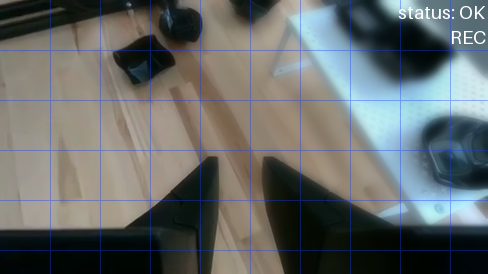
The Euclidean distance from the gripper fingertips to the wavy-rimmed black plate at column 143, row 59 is 44.5 cm.
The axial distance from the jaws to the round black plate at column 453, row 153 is 18.1 cm.
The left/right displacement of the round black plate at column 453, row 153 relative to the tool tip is 25.1 cm to the right.
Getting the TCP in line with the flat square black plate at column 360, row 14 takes 19.4 cm to the right and 5.7 cm up.
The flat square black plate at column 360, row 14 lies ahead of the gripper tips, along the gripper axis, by 33.3 cm.
